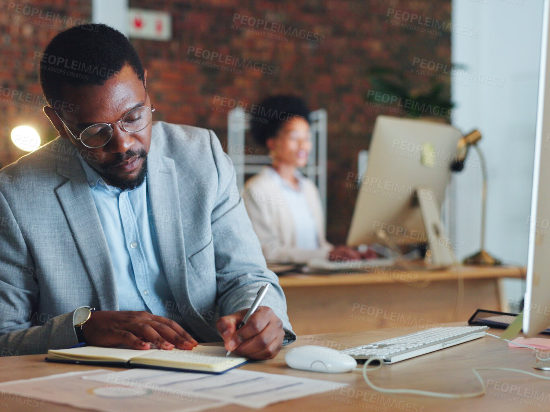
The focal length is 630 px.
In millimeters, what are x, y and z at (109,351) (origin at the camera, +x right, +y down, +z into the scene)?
(-283, 249, 1058)

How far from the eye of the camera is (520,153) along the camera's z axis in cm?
496

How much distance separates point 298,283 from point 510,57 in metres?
3.56

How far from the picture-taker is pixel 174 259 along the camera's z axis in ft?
4.70

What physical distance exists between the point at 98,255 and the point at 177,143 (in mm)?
388

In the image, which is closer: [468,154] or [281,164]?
[281,164]

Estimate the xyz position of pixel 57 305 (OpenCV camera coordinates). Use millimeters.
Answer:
(-469, 214, 1332)

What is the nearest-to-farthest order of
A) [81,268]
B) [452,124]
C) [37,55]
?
[81,268]
[37,55]
[452,124]

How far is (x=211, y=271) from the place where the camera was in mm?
1478

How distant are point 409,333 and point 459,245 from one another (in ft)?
14.7

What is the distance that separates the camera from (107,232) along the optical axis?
145 cm

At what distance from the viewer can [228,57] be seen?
207 inches

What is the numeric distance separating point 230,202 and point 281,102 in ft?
9.00

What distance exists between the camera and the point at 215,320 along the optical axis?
1.48 metres

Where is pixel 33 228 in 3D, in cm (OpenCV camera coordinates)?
(-52, 5, 132)

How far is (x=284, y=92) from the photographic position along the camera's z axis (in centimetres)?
541

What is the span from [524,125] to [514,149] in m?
0.20

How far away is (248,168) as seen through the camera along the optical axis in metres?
5.11

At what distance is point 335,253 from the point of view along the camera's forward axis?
9.47 ft

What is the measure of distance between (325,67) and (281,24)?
538 mm

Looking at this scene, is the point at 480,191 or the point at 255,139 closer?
the point at 255,139

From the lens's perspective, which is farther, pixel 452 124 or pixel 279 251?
pixel 452 124

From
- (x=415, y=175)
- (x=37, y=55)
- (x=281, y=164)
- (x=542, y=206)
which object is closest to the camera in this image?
(x=542, y=206)
